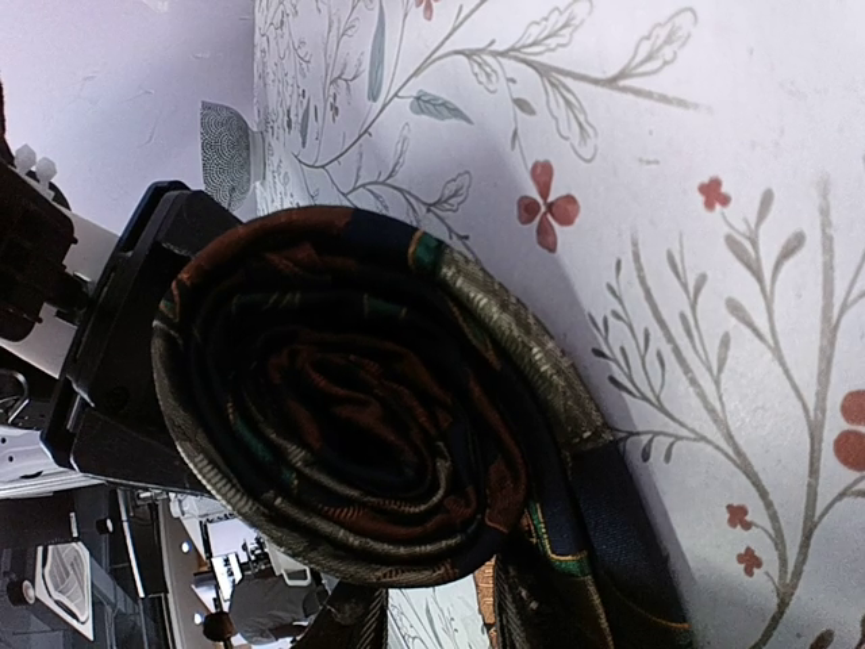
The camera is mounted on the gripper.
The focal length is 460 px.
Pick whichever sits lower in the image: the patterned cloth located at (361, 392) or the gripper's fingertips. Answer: In the image, the gripper's fingertips appear lower than the patterned cloth located at (361, 392).
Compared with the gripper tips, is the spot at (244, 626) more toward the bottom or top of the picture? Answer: The spot at (244, 626) is closer to the bottom edge than the gripper tips.
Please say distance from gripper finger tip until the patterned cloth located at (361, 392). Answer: Close to 4.5 cm.
